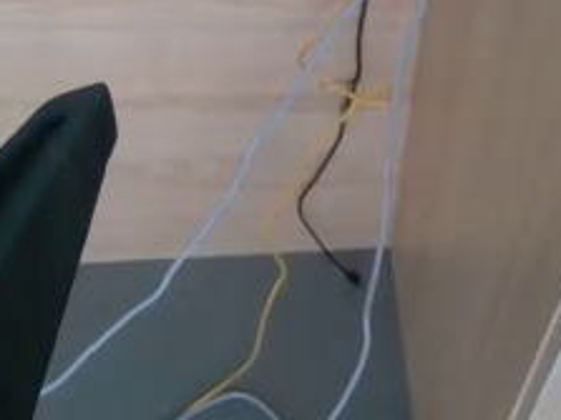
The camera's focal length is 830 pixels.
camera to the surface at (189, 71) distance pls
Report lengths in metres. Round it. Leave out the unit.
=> 0.97
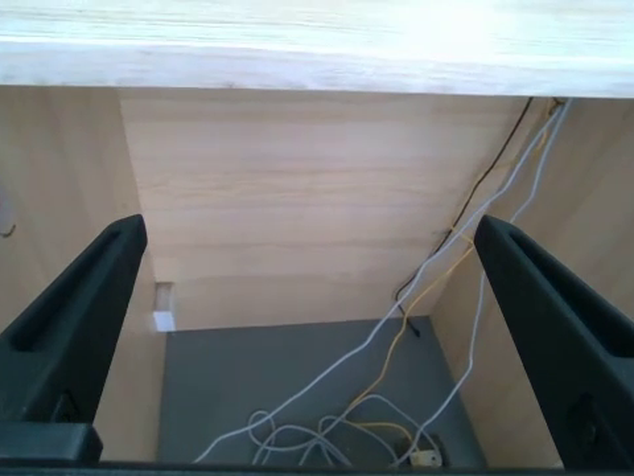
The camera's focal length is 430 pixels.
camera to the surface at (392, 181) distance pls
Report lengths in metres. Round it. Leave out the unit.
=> 0.88
